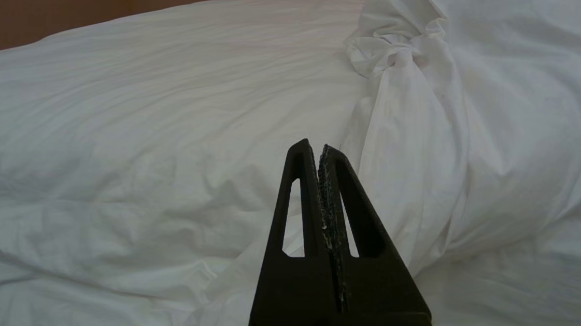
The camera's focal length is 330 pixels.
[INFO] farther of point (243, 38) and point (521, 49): point (243, 38)
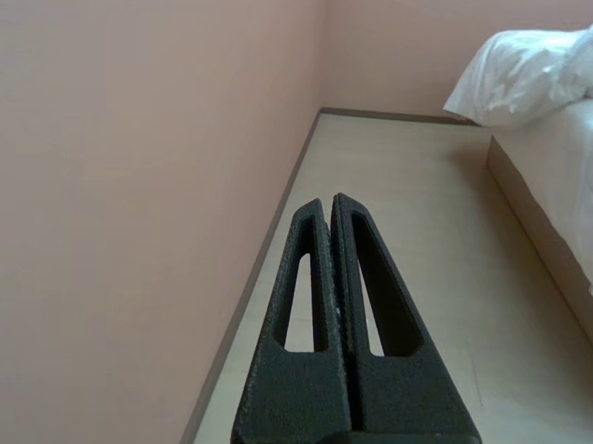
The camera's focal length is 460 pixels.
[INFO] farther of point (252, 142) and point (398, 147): point (398, 147)
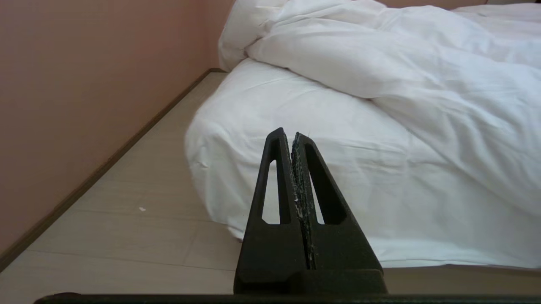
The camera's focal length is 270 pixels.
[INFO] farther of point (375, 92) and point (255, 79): point (255, 79)
